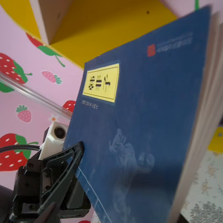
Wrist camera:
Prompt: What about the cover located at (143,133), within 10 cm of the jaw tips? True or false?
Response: true

